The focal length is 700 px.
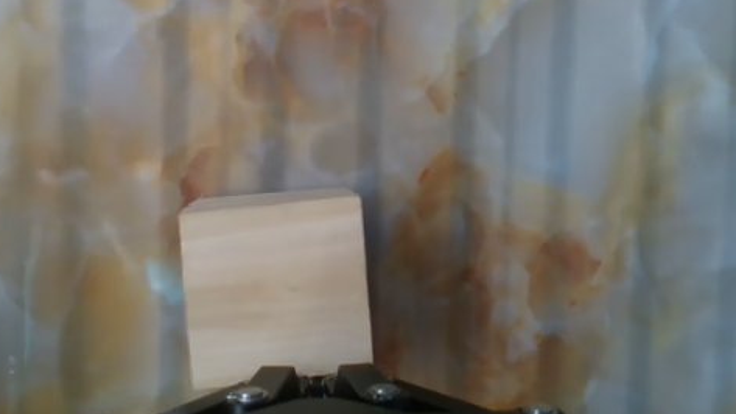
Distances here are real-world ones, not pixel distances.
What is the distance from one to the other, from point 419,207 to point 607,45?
0.104m

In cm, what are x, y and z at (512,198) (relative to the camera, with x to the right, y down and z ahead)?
(6.1, -0.4, 29.9)

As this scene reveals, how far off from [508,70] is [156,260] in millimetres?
164

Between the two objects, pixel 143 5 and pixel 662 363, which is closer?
pixel 143 5

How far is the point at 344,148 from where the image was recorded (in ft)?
0.944

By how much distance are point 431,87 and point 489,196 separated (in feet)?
0.169

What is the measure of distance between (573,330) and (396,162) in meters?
0.105

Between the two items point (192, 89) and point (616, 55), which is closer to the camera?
point (192, 89)

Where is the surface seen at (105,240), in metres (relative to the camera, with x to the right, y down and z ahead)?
(-0.105, 0.013, 0.277)

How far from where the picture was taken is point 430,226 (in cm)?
29.6

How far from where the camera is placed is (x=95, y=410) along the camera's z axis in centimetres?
28.3

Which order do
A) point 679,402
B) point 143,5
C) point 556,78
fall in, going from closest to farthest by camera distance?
point 143,5 → point 556,78 → point 679,402

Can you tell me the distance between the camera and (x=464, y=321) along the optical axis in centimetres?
30.1

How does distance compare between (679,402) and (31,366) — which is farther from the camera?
(679,402)

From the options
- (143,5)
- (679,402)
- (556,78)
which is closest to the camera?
(143,5)

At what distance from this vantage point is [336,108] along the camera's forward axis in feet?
0.937

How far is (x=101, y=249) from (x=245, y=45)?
0.100m

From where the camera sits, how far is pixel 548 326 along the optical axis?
30.7cm

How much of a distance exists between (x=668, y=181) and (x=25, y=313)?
10.66 inches

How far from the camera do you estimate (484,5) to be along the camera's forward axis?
290 millimetres

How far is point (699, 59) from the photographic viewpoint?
30.5 centimetres

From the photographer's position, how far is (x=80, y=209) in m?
0.274

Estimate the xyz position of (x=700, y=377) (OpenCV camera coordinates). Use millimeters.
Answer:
(144, 74, 319)
